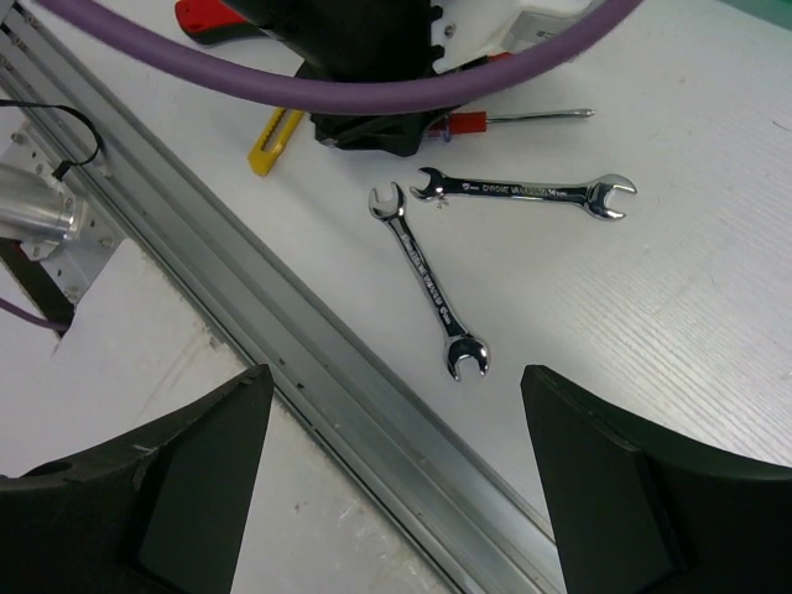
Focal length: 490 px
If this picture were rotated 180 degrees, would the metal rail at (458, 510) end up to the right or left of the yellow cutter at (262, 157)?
left
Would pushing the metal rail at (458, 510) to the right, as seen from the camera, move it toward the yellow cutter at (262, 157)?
no
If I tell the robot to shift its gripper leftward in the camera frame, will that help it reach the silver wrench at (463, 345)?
no
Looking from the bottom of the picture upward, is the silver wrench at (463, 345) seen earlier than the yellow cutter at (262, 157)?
yes
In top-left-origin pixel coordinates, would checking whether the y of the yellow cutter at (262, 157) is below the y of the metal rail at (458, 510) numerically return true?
yes
